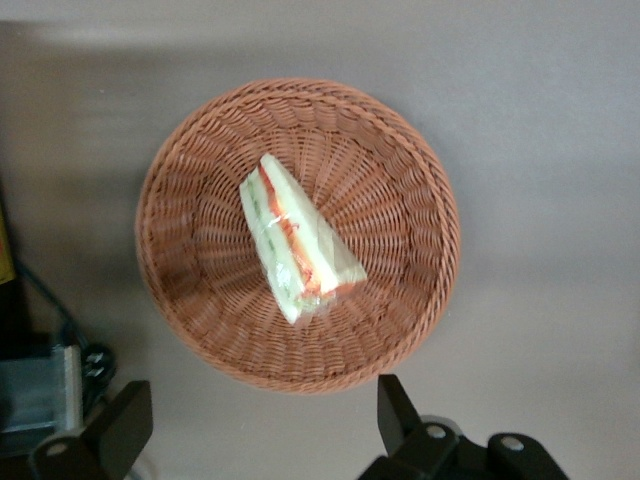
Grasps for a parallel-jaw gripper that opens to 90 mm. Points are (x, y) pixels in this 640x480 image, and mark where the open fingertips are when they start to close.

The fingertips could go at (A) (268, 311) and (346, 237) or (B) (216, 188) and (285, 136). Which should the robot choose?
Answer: A

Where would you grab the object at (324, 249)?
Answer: [[258, 294], [342, 240]]

